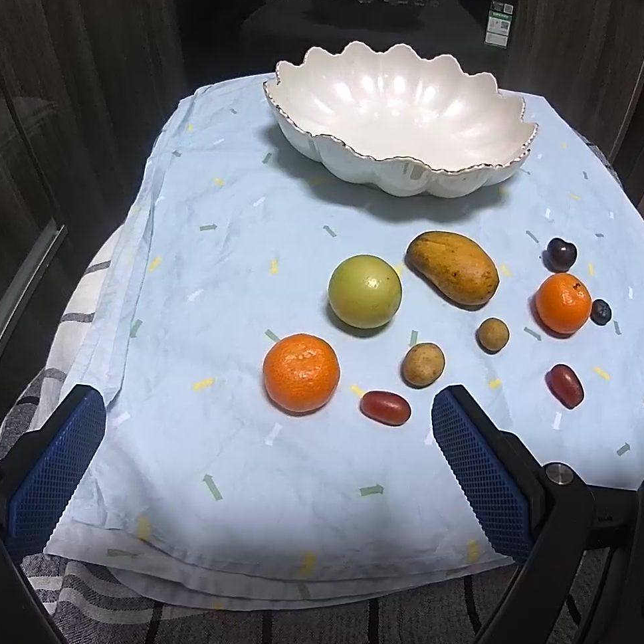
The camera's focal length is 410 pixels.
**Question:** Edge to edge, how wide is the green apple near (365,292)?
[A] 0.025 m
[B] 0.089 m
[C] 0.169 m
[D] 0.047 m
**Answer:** [D]

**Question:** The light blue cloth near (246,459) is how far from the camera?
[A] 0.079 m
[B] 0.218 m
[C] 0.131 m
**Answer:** [B]

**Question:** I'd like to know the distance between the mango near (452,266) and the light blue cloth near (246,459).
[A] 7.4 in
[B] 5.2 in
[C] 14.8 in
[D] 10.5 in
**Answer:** [A]

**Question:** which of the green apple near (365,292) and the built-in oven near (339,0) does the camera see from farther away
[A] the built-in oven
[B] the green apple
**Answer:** [A]

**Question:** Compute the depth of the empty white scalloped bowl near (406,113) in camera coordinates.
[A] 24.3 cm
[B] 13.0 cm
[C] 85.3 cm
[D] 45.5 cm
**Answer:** [D]

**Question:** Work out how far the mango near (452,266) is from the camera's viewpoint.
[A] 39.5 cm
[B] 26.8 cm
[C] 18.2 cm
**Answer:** [B]

